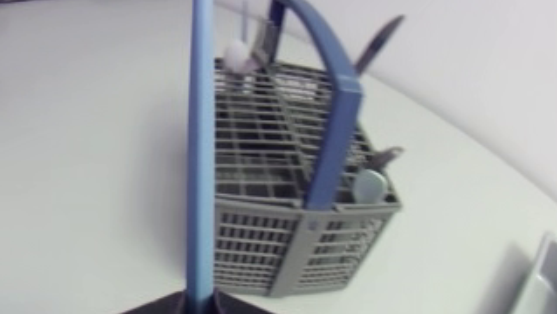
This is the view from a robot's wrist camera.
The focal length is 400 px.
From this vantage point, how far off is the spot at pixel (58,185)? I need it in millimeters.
383mm
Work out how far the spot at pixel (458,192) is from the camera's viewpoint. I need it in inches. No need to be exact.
21in
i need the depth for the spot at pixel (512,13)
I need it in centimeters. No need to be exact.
57cm
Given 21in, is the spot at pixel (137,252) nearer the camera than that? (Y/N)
Y
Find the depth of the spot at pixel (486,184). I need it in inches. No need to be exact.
23in
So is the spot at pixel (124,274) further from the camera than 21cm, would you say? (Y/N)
Y
